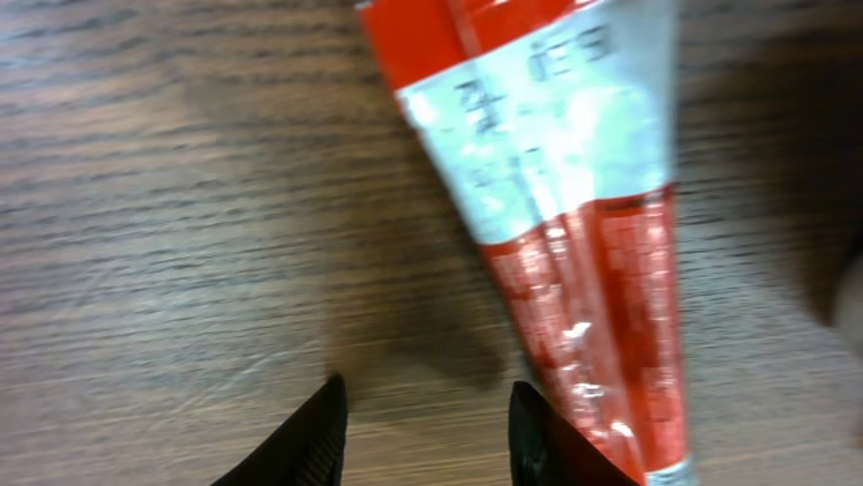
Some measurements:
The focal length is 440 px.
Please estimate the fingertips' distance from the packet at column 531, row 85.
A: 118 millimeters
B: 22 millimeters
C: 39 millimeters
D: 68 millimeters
D

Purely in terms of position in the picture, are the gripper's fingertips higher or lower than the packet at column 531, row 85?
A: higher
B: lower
B

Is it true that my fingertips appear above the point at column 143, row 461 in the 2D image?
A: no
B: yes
B

